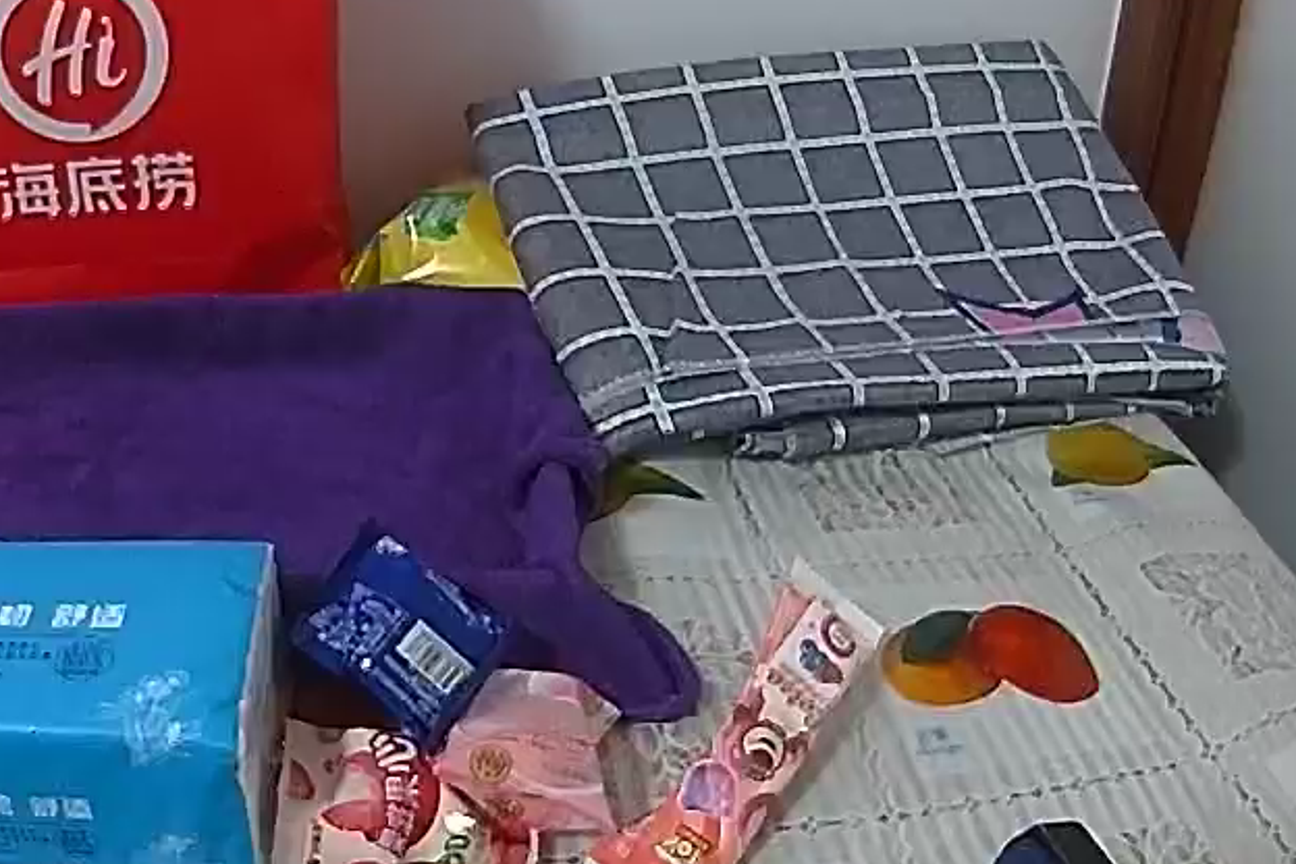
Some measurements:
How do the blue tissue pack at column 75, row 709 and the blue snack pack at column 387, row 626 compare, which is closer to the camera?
Looks like the blue tissue pack.
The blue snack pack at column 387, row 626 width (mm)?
56 millimeters or so.
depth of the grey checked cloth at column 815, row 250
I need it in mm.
Looks like 590 millimeters.
